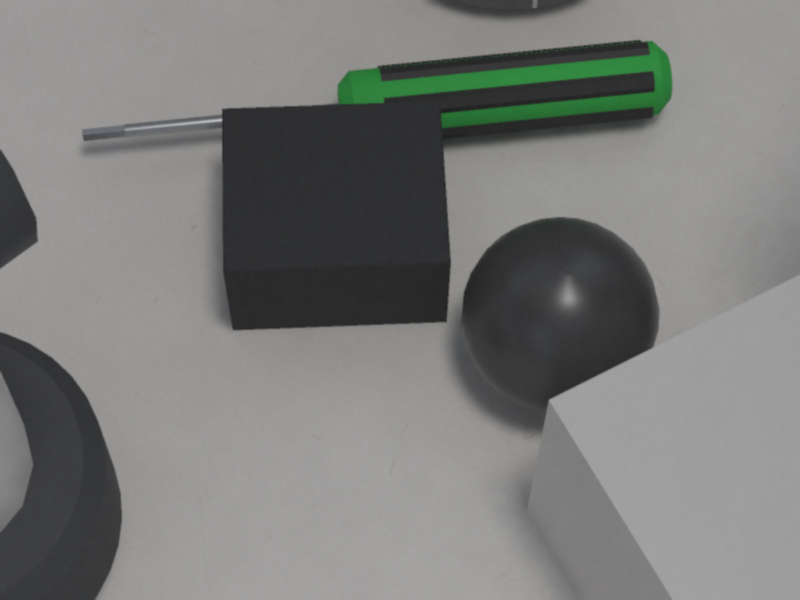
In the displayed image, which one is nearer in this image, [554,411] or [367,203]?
[554,411]

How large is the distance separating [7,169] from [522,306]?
0.477ft

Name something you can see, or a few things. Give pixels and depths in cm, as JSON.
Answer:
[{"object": "screwdriver", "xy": [496, 90], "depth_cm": 44.2}]

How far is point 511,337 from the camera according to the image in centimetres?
39.5

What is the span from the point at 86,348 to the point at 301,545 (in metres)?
0.068

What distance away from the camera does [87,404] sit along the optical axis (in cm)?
39.1

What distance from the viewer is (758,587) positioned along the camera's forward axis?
34.2cm

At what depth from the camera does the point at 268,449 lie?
0.421 metres

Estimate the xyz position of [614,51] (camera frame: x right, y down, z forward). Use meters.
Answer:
(0.050, -0.058, 0.445)

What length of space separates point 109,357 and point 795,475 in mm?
161

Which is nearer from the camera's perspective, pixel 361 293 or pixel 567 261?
pixel 567 261

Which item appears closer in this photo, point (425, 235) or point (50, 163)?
point (425, 235)

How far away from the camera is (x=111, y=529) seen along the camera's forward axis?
396mm

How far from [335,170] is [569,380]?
0.070m

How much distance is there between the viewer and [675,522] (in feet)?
1.140

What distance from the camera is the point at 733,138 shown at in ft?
1.500

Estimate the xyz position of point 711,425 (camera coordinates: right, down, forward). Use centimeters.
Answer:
(5.8, 2.4, 35.6)

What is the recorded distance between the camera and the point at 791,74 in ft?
1.527
